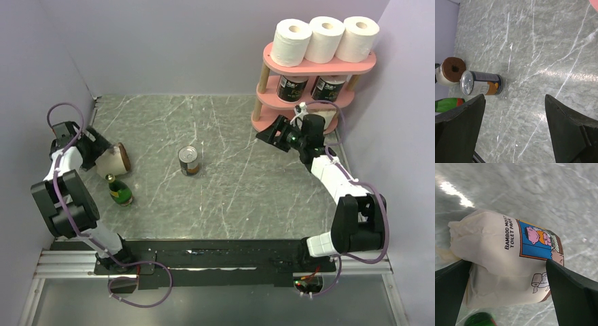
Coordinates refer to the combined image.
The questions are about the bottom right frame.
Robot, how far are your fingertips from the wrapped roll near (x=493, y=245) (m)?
~0.032 m
